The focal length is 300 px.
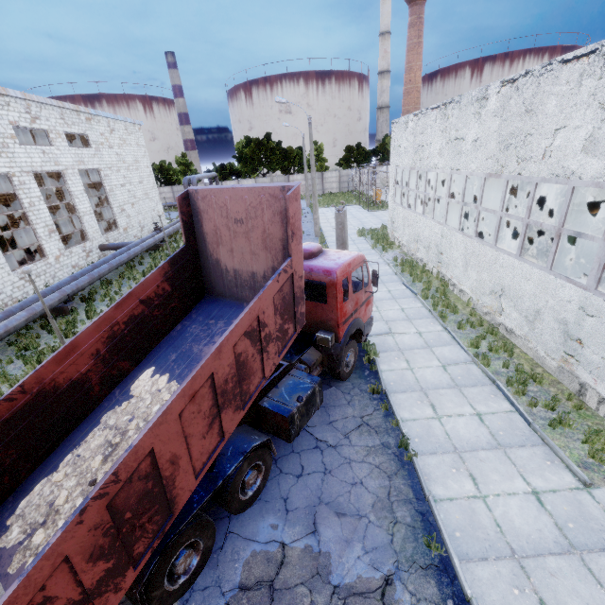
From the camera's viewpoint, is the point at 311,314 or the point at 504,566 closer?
the point at 504,566

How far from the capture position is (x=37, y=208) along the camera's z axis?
63.2 ft

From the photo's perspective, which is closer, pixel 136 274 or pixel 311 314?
pixel 311 314

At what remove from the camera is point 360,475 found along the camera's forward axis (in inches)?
257

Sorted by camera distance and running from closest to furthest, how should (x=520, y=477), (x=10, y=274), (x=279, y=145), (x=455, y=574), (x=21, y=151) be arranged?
(x=455, y=574), (x=520, y=477), (x=10, y=274), (x=21, y=151), (x=279, y=145)

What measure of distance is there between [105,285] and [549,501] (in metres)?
21.6

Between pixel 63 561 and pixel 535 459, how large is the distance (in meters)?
8.23

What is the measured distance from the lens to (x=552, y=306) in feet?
28.0

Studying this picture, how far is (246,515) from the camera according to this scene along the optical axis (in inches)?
234

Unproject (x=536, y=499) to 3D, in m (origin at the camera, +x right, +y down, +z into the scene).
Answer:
(4.48, 3.78, 5.80)

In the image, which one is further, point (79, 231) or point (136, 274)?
point (79, 231)

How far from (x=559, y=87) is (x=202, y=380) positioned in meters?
10.9

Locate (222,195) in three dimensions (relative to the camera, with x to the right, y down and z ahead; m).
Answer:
(-1.66, -2.23, 6.28)

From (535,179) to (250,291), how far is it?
29.0 ft

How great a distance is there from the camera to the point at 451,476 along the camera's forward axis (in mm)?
6332

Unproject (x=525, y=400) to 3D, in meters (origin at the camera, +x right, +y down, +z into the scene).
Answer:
(5.89, 2.59, 8.00)

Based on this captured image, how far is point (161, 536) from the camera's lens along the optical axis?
4.04 m

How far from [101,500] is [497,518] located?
647 cm

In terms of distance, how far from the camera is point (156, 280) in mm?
6559

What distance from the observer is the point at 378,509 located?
19.2 feet

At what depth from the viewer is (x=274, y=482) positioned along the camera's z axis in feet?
21.5

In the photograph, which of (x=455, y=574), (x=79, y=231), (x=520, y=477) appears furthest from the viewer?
(x=79, y=231)

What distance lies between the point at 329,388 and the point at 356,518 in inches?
144
